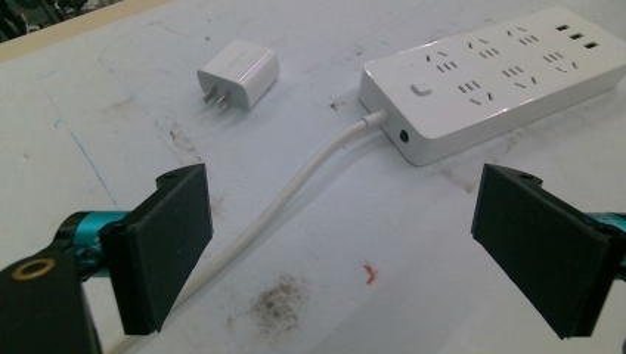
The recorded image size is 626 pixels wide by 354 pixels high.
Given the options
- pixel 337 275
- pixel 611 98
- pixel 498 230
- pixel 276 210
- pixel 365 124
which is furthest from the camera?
pixel 611 98

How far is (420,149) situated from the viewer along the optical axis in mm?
211

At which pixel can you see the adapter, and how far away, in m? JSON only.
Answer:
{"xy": [238, 73], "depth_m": 0.243}

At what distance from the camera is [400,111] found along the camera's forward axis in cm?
21.4

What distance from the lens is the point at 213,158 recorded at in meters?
0.23

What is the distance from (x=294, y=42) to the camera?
1.010 feet

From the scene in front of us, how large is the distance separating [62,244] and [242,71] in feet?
0.65

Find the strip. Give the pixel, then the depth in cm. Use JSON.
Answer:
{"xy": [486, 78], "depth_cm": 23.5}

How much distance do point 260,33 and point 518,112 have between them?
0.24 meters

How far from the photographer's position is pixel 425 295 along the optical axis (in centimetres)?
17.1

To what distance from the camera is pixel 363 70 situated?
0.24m

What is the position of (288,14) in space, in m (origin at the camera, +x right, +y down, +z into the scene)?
(-0.024, -0.171, 0.335)

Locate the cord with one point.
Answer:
(294, 185)

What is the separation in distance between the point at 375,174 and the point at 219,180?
10.7cm

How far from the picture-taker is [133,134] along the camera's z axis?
23.9 cm

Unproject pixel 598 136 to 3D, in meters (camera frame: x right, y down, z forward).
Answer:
(0.221, -0.031, 0.244)

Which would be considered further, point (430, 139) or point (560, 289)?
point (430, 139)

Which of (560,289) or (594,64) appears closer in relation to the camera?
(560,289)

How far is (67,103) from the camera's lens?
25.7 centimetres

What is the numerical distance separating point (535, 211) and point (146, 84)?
0.29 metres
